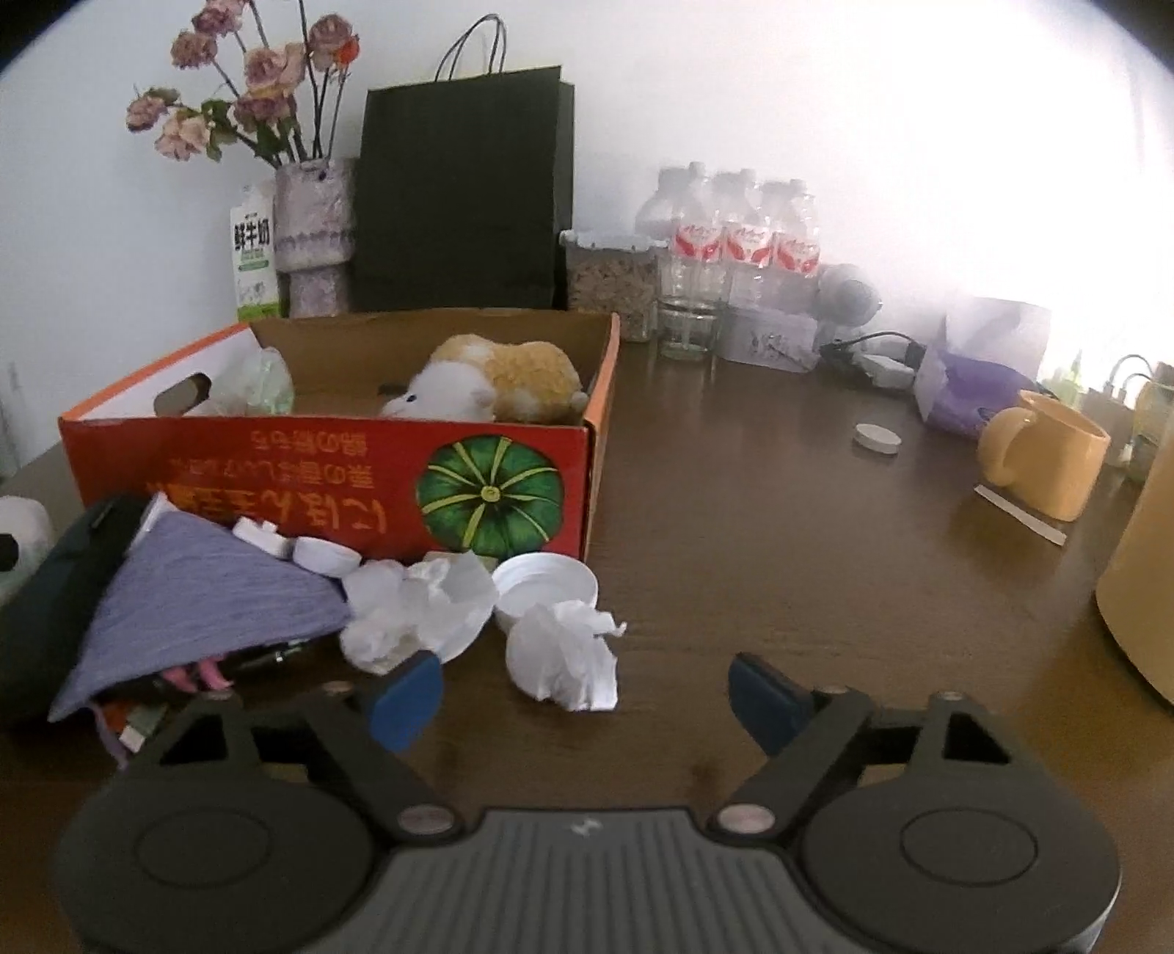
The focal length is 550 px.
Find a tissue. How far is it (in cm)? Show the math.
Location: (560, 657)
Edge pixels: (558, 704), (570, 600)
Apparent span = sqrt((570 - 558)**2 + (704 - 600)**2) = 105 px
True span ~ 3.5 cm
Depth = focal length * true span / apparent span = 550 * 3.5 / 105 = 18.3 cm
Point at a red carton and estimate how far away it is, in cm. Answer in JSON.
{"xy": [336, 472], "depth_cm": 21.1}
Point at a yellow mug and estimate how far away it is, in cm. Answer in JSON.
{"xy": [1041, 448], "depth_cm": 31.0}
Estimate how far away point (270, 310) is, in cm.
63.9
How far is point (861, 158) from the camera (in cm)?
52.2
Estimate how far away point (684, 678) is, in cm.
19.5
